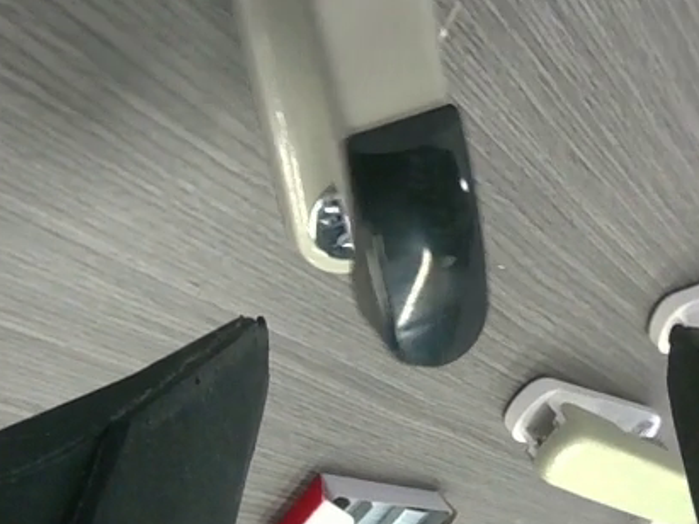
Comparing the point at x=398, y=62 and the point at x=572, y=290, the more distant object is the point at x=572, y=290.
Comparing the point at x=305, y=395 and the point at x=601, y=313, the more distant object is the point at x=601, y=313.
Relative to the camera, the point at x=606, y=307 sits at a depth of 12 in.
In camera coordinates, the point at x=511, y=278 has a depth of 10 in.
